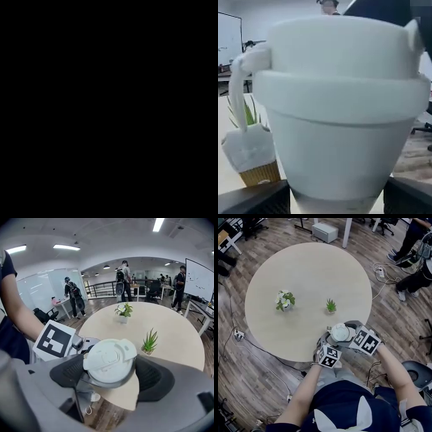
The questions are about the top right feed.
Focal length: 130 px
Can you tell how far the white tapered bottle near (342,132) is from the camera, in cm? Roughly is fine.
about 4 cm
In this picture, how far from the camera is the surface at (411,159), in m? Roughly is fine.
about 1.23 m
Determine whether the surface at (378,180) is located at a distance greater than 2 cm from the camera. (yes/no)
yes
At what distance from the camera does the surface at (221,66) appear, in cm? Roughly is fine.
about 186 cm
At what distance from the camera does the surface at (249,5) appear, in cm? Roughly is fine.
about 379 cm
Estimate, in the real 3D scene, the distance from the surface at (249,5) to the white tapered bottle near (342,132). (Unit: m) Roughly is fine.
about 5.82 m
